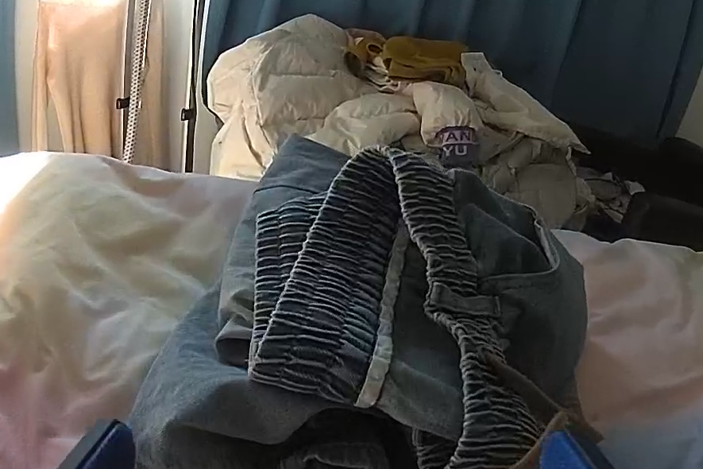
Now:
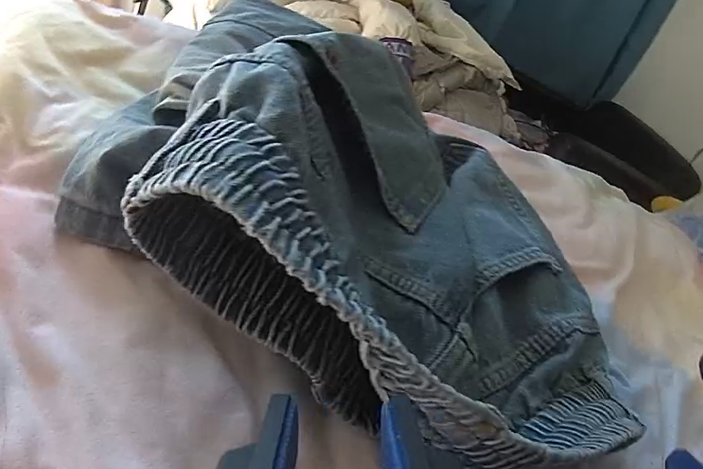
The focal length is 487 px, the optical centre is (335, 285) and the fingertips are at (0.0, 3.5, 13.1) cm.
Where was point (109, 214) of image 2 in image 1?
out of view
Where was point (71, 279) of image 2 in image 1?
out of view
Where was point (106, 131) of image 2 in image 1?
[168, 377]
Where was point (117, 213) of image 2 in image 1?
out of view
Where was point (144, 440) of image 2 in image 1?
out of view
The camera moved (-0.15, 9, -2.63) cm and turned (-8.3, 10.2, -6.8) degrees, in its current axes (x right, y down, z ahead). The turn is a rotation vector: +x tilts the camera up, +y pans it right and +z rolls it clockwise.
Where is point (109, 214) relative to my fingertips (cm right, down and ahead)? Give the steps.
Match in image 1: out of view, so can't triangulate
Depth ≈ 23.8 cm
Right of the camera ≈ -12.1 cm
Down from the camera ≈ -3.8 cm
Offset = (right, down, depth) - fingertips = (-12.1, -3.8, 23.8) - (0.0, 3.5, 13.1) = (-12.1, -7.3, 10.7) cm
Is that point where the fingertips would close? no
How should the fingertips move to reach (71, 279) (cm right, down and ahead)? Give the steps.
Match in image 1: out of view, so can't triangulate
Depth ≈ 22.0 cm
Right of the camera ≈ -13.3 cm
Down from the camera ≈ -0.3 cm
Offset = (right, down, depth) - fingertips = (-13.3, -0.3, 22.0) - (0.0, 3.5, 13.1) = (-13.3, -3.8, 8.9) cm
Is that point where the fingertips would close? no
